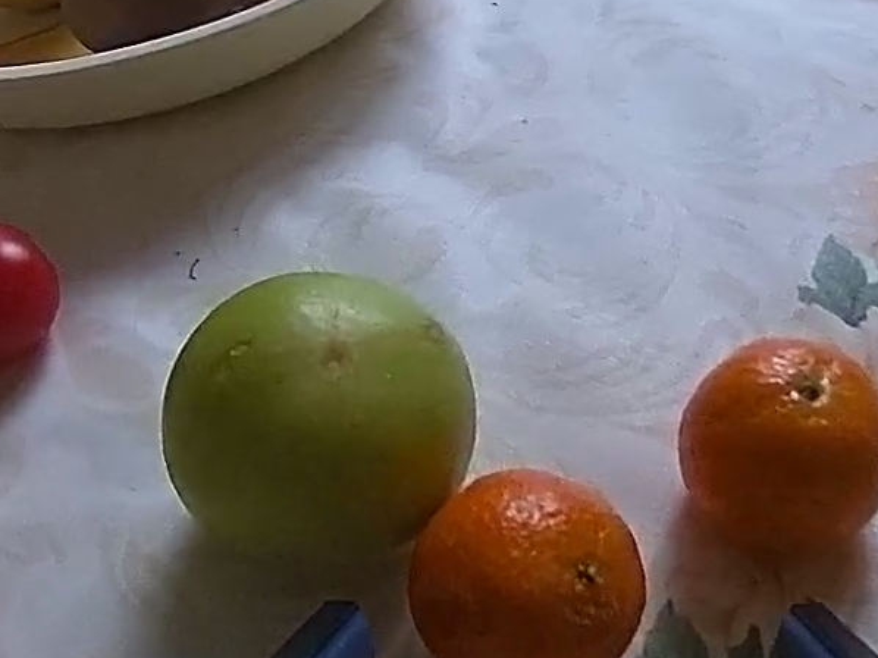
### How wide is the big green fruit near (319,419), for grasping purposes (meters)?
0.049m, roughly.

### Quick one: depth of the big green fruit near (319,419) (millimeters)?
Around 152mm.

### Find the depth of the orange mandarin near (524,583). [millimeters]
I'd estimate 151mm.

